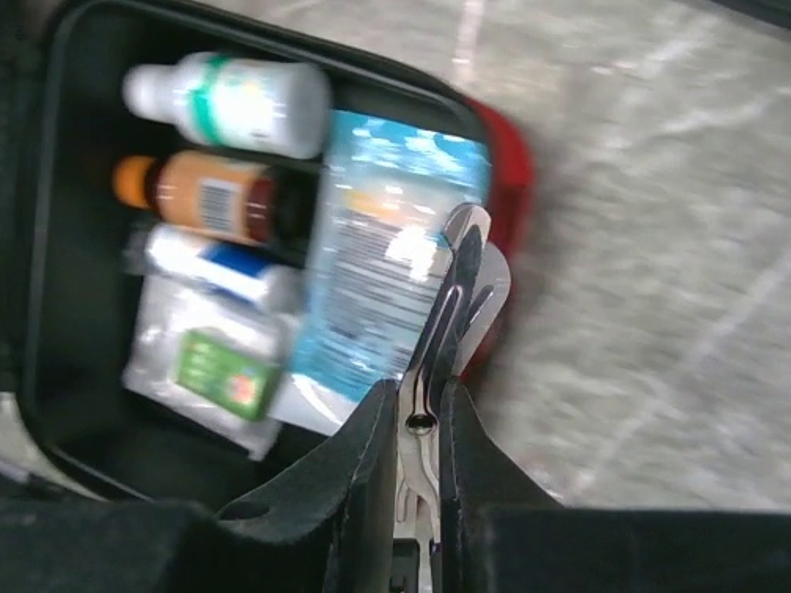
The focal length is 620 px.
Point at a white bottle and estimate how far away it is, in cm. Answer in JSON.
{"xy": [236, 103], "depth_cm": 29.5}
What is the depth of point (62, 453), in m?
0.343
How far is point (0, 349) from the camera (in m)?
0.325
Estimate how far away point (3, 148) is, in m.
0.294
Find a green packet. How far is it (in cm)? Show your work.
Location: (219, 373)
Edge pixels: (180, 355), (270, 397)
Size in the image = sqrt((270 - 180)^2 + (397 - 355)^2) = 99 px
Real size: about 5.9 cm
Depth = focal length * real size / size in the image = 620 * 5.9 / 99 = 36.9 cm
